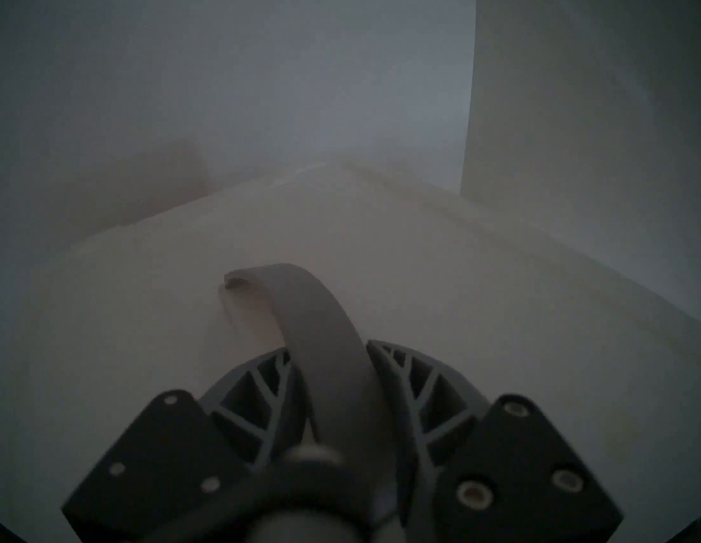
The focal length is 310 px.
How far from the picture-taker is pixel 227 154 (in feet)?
1.121

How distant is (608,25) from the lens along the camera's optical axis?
11.74 inches

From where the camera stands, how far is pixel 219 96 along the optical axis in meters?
0.304

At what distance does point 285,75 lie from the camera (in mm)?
333

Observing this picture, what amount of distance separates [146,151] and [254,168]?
124 mm

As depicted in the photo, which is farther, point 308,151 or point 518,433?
point 308,151

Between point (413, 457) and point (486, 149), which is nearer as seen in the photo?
point (413, 457)

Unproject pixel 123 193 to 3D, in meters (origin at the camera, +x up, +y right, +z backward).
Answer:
(0.080, -0.239, -0.294)

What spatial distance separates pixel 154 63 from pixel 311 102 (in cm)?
18.3

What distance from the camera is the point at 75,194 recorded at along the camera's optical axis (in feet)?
0.865

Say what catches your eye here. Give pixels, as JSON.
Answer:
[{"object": "grey handle", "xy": [317, 318]}]

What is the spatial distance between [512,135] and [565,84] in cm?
12.5

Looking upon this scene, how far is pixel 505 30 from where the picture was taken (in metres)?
0.419

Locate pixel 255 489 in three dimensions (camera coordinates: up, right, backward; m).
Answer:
(-0.041, -0.018, -0.054)

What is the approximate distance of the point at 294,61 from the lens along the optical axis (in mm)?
330

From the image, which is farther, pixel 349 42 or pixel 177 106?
pixel 349 42

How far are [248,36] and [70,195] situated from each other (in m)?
0.246

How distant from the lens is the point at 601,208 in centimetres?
44.4
